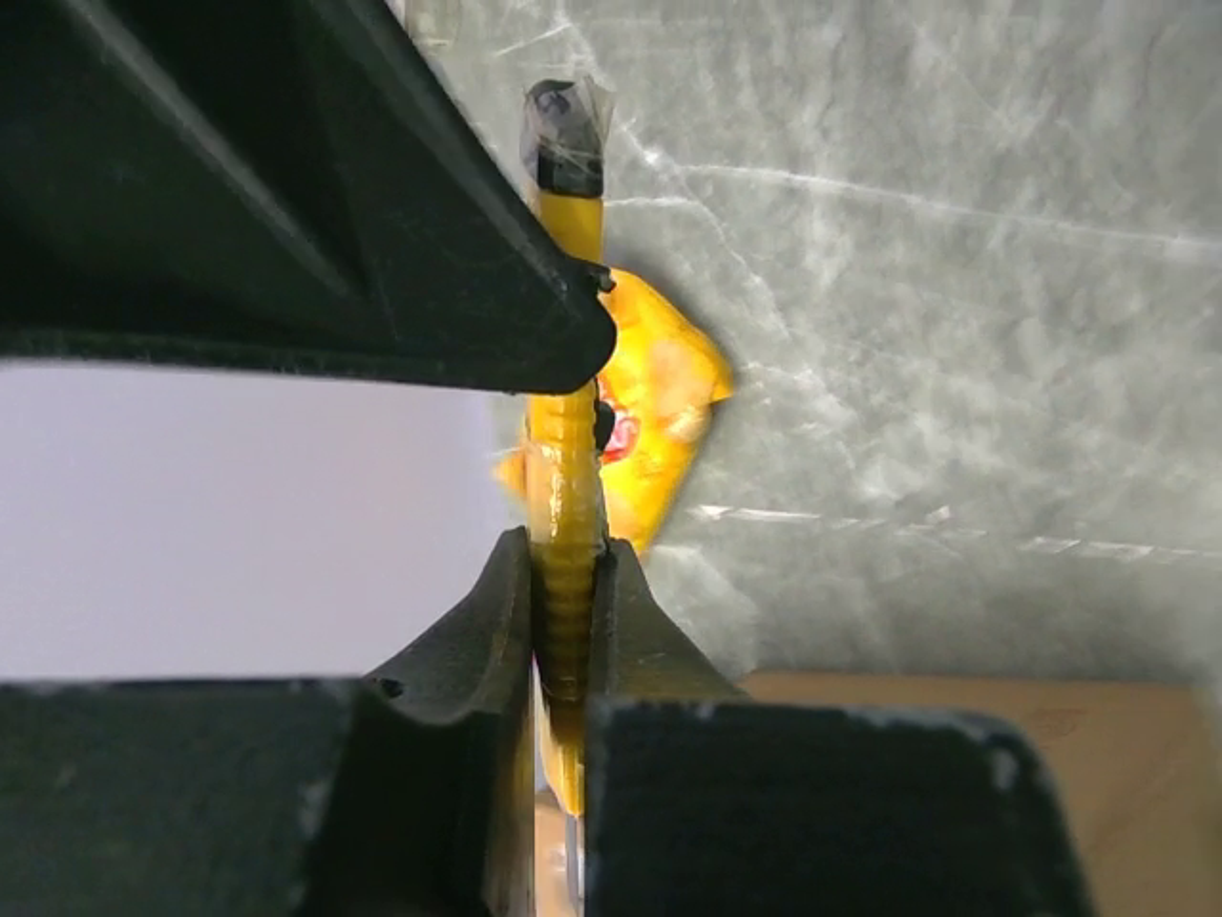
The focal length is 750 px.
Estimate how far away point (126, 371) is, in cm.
54.3
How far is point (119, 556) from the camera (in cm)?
54.2
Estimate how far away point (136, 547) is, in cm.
54.9
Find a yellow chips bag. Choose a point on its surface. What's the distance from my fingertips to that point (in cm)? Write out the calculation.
Where the fingertips would meet: pixel (578, 552), depth ~ 14.9 cm
Yellow chips bag: pixel (663, 377), depth ~ 46.7 cm
Forward = object depth - fingertip depth = 46.7 - 14.9 = 31.8 cm
Right of the fingertips ~ 4.0 cm
Down from the fingertips ~ -7.1 cm
Total distance = sqrt(forward**2 + right**2 + down**2) = sqrt(31.8**2 + 4.0**2 + (-7.1)**2) = 32.8 cm
